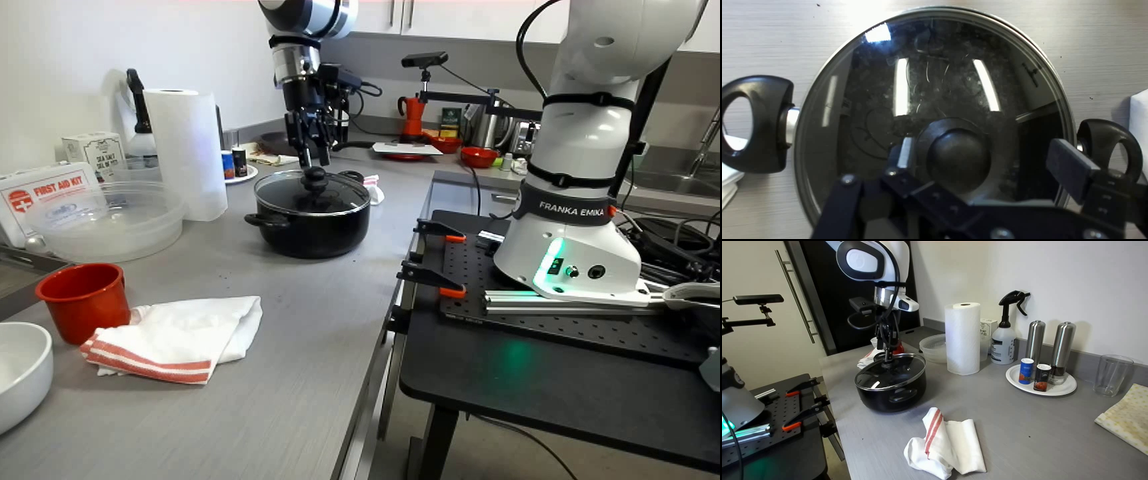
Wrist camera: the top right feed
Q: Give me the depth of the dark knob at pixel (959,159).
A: 17.5 centimetres.
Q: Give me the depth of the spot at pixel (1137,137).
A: 34.8 centimetres.
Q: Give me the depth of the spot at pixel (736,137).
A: 29.9 centimetres.
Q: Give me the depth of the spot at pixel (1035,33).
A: 33.4 centimetres.
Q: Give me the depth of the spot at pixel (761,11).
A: 29.1 centimetres.
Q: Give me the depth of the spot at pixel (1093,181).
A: 10.8 centimetres.
